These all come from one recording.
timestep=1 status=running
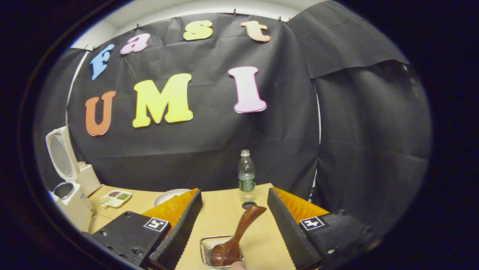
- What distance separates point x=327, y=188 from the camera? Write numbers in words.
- sixty-eight centimetres
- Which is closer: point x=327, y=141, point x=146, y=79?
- point x=146, y=79
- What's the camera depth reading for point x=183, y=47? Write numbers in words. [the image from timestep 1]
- fifty-nine centimetres
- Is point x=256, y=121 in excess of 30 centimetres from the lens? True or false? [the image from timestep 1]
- true
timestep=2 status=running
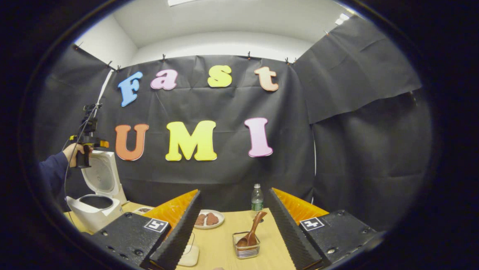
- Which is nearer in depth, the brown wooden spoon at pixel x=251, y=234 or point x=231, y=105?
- the brown wooden spoon at pixel x=251, y=234
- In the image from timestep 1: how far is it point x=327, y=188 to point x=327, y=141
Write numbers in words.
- thirty-five centimetres
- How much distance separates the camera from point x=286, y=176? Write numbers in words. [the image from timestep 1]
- seventy-four centimetres
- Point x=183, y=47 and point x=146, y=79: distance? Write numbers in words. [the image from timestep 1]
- thirty-one centimetres
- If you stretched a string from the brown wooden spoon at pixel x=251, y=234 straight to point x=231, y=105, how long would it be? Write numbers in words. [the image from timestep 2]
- ninety centimetres
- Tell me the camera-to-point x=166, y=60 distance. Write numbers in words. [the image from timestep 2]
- ninety-one centimetres
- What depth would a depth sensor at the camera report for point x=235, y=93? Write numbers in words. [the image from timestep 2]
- ninety-nine centimetres
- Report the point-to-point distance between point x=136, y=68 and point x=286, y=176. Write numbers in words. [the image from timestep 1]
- one hundred nineteen centimetres
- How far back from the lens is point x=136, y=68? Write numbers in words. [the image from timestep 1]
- fifty-two centimetres
